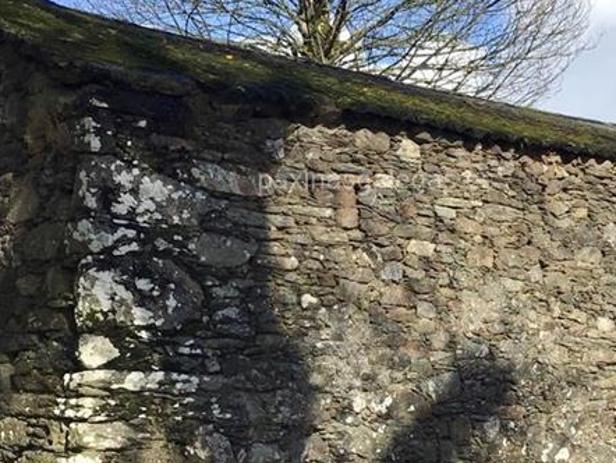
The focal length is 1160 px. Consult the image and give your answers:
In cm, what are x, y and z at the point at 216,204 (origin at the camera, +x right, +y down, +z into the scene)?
(-61, -19, 792)

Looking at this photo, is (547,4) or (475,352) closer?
(475,352)

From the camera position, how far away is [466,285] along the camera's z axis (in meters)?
9.34

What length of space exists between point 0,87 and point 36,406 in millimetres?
2328

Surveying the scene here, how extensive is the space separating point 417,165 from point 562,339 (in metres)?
2.14

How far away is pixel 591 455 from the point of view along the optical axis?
1004cm

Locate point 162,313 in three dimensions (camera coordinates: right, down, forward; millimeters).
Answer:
(-930, 521, 7567)

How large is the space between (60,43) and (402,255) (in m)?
3.01

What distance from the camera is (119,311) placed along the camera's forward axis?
737 centimetres

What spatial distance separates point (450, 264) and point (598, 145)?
2.15 m

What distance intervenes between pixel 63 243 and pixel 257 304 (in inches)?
55.2

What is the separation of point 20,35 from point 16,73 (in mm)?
429

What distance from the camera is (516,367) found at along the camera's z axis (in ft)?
31.4

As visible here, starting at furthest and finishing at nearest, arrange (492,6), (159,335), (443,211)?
(492,6), (443,211), (159,335)

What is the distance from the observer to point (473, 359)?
366 inches

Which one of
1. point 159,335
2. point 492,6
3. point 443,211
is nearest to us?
point 159,335

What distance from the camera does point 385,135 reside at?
8949 millimetres

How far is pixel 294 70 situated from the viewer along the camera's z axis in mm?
9779

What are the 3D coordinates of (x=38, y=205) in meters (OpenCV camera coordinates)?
(-1.77, -0.17, 7.79)

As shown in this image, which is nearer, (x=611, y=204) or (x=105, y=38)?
(x=105, y=38)

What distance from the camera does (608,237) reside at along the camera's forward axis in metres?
10.4

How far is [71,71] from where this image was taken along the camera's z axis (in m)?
7.52
